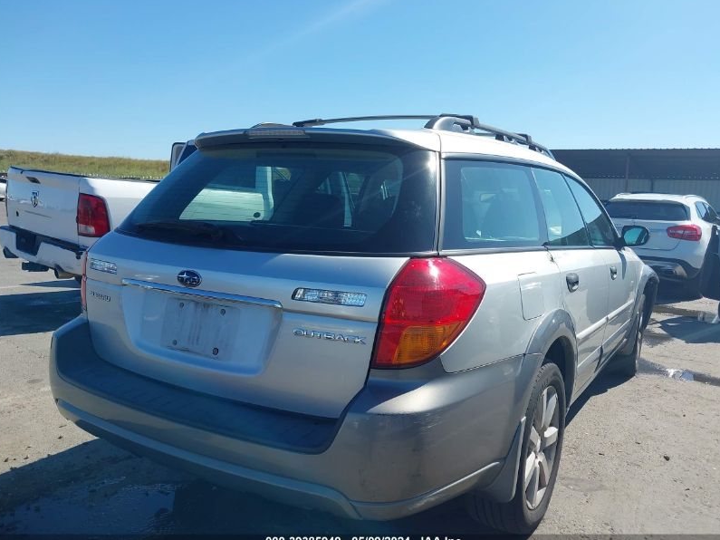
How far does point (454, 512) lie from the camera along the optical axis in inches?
127

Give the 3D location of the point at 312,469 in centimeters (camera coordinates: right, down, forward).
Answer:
(-16, 68, 216)

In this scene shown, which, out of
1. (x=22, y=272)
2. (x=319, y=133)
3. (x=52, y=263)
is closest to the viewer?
(x=319, y=133)

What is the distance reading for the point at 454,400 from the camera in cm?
226

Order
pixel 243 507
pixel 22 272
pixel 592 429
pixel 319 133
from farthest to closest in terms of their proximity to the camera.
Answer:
pixel 22 272
pixel 592 429
pixel 243 507
pixel 319 133

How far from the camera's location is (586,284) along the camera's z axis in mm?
3650

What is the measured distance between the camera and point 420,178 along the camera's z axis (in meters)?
2.53

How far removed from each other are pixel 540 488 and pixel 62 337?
2.41 metres

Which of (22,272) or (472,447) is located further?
(22,272)

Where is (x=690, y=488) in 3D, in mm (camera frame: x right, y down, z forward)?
(1862, 1231, 3532)

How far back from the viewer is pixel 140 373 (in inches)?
106

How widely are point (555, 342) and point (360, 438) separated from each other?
55.4 inches

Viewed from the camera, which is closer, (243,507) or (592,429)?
(243,507)

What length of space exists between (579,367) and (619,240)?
1.68 m

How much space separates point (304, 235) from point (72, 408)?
1.35 metres

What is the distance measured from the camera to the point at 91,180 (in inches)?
250

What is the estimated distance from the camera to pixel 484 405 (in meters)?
2.39

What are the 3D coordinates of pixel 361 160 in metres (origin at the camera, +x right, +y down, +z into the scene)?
(0.01, -0.46, 2.64)

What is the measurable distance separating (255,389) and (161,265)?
678mm

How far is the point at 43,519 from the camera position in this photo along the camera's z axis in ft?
9.78

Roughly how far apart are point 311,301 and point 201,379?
596 mm

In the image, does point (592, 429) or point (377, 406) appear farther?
point (592, 429)

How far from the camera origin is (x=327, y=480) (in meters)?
2.15
